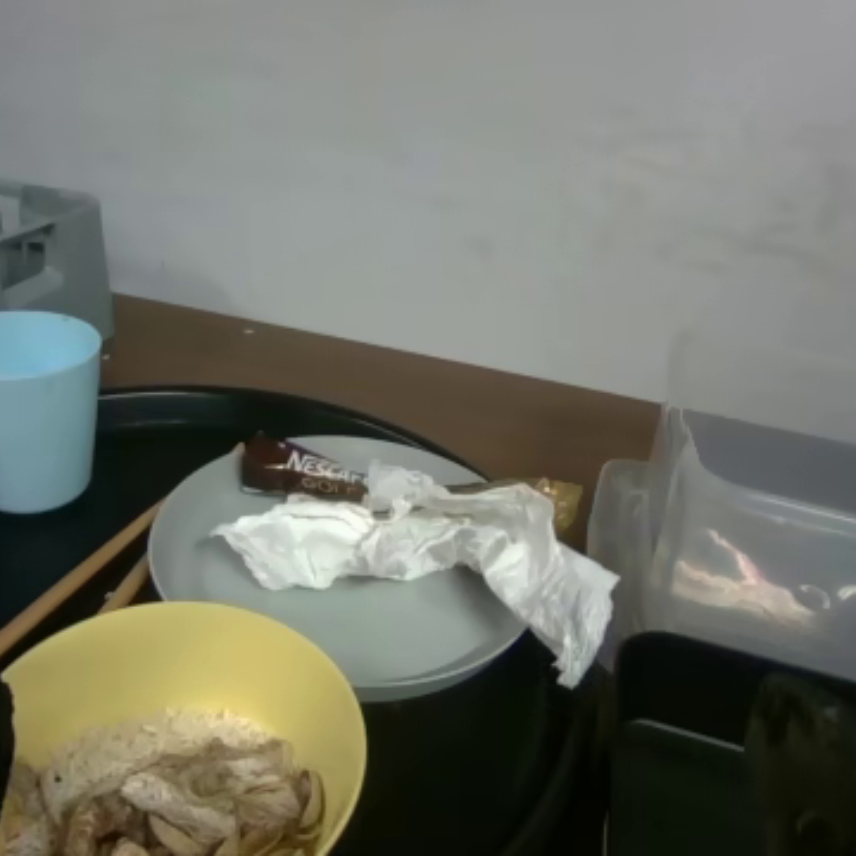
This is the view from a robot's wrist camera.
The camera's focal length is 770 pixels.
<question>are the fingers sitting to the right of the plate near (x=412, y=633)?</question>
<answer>no</answer>
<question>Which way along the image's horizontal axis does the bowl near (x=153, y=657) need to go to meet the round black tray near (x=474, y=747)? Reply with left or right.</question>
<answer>right</answer>
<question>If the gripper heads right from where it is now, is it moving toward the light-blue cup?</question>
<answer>no</answer>
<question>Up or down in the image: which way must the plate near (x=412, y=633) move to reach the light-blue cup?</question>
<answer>up</answer>
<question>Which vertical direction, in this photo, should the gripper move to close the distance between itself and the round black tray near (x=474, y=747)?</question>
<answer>down</answer>
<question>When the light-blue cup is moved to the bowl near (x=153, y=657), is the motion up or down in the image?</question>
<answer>down</answer>
